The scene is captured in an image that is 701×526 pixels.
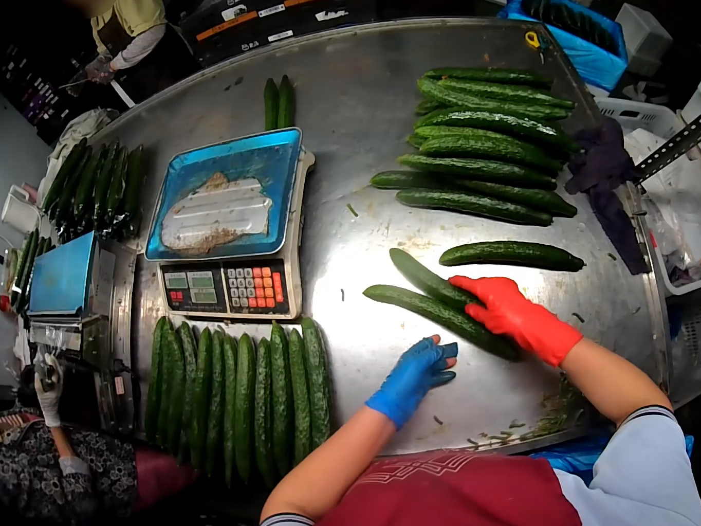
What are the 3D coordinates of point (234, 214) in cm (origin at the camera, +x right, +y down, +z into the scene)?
(-20.3, -8.2, 51.7)

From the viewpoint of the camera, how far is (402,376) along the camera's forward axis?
1.231ft

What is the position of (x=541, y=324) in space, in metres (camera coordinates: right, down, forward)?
(0.235, 0.077, 0.336)

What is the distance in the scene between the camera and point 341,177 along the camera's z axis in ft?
1.985

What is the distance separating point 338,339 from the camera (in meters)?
0.522

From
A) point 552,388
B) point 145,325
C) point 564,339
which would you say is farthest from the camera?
point 145,325

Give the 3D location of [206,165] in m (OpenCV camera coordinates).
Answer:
(-0.295, -0.192, 0.566)

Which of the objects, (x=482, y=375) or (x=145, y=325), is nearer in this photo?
(x=482, y=375)

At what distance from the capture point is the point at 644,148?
0.554m

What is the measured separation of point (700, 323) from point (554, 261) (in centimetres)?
110.0

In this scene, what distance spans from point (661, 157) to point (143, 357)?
120.4 cm

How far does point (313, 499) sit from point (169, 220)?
53.7 cm

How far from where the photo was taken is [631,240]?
0.425 m

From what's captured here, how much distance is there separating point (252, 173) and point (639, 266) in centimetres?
75.0

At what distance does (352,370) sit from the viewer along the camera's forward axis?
1.660 ft

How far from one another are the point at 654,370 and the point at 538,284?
1.014ft

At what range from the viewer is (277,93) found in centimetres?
68.1

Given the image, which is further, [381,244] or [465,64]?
[465,64]

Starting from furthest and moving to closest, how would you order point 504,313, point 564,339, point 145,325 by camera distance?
point 145,325
point 504,313
point 564,339

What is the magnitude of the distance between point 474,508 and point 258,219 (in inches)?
19.09

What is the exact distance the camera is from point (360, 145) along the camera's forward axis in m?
0.622

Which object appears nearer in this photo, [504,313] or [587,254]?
[504,313]

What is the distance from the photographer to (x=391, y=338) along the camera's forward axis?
0.501m
